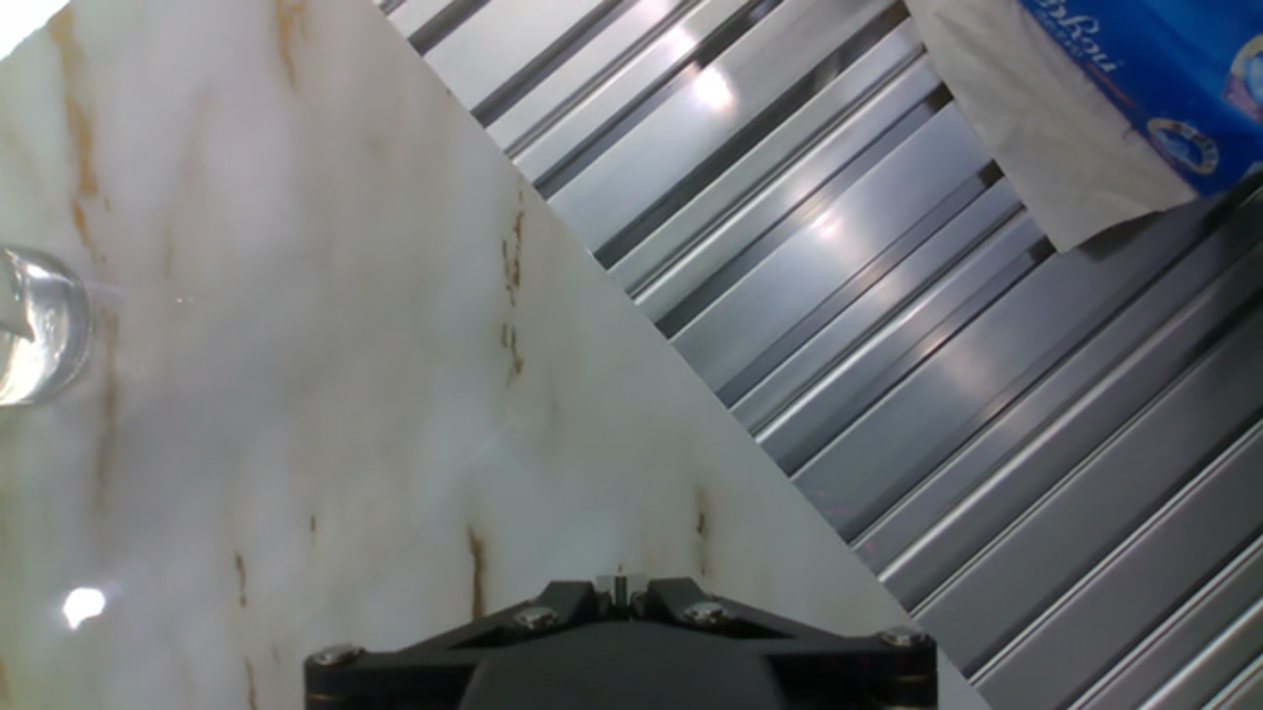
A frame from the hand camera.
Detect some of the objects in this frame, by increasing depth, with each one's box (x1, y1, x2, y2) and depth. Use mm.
1. clear glass cup: [0, 245, 93, 406], 359 mm
2. white paper sheet: [908, 0, 1196, 250], 376 mm

